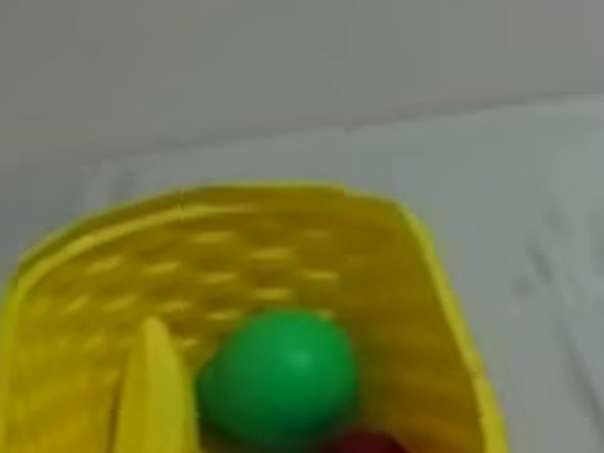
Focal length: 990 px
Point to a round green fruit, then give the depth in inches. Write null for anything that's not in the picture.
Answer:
[279, 380], 17 inches
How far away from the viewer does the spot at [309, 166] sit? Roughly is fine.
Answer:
approximately 27 inches
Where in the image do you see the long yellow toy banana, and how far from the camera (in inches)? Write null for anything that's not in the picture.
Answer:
[141, 451], 16 inches
